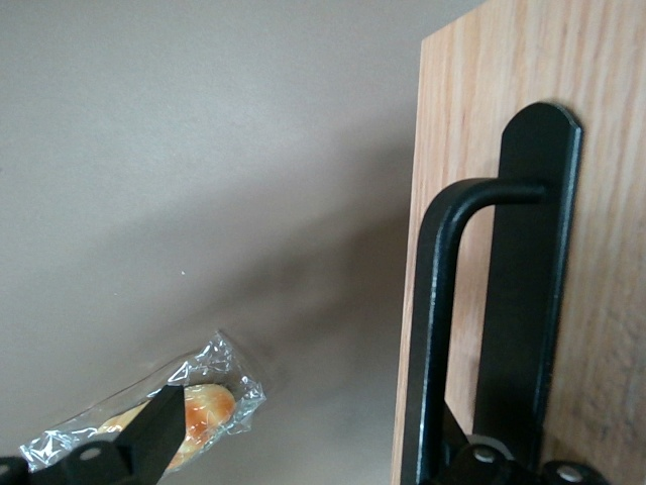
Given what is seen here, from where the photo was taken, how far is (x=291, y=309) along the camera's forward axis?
1.211 feet

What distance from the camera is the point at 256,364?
37.0 cm

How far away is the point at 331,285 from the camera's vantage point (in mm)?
373

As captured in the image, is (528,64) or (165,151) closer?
(528,64)

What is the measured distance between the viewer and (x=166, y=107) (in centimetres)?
31.3

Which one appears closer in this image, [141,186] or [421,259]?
[421,259]

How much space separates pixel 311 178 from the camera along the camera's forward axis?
0.35 metres

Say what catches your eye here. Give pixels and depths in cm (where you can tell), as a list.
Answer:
- handle (436, 333): 10.2 cm
- clear plastic wrapper (208, 399)

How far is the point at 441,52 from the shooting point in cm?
15.8

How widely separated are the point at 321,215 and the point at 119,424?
0.26 meters

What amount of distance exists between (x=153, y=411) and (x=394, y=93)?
12.40 inches

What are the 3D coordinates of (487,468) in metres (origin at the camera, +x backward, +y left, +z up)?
(-0.095, -0.040, -0.054)

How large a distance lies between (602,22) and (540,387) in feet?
0.32

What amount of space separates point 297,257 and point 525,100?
0.860 feet

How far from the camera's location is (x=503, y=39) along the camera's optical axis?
12.7 cm

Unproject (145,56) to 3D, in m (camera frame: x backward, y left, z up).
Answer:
(-0.302, 0.140, 0.149)

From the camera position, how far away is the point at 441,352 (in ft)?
0.34
